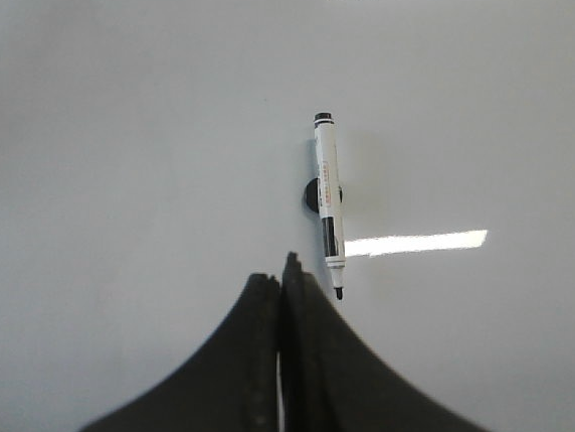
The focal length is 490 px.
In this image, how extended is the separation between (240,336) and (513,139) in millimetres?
359

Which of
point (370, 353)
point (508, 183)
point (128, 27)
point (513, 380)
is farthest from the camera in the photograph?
point (128, 27)

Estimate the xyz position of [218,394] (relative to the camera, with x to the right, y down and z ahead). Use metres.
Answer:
(-0.010, 0.024, 0.069)

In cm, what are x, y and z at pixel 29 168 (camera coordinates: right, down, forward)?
(-20.3, -3.7, 38.8)

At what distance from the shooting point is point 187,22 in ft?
1.339

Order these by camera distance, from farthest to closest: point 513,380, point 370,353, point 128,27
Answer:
point 128,27 > point 513,380 > point 370,353

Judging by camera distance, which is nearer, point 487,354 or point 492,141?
point 487,354

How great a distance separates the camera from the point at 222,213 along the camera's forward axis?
0.381 m

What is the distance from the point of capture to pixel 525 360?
0.361 m

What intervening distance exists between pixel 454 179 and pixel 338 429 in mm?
348

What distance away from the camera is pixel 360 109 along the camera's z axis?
393 mm

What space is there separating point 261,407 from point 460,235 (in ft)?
1.102

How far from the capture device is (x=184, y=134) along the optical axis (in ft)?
1.284

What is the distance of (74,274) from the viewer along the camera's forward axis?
1.227 ft

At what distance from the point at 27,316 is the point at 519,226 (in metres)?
0.373

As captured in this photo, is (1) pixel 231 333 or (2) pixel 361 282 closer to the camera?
(1) pixel 231 333

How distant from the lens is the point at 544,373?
1.181 ft

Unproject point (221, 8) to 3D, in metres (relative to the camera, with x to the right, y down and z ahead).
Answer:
(-0.055, -0.174, 0.410)

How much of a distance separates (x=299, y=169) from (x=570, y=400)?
9.99 inches

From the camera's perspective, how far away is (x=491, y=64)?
39.9 cm

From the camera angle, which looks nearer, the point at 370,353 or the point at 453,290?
the point at 370,353

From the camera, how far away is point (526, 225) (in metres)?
0.377

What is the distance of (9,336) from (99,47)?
0.773 ft
